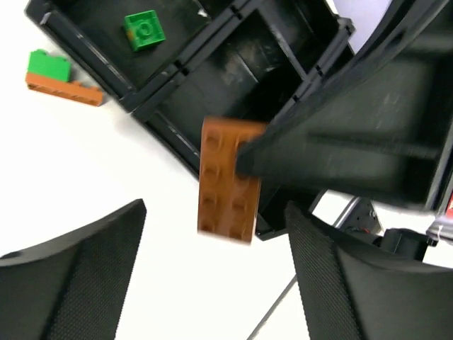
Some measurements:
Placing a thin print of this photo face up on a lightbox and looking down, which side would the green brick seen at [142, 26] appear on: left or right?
Left
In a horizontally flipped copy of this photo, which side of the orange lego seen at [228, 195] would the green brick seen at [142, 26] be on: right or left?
Right
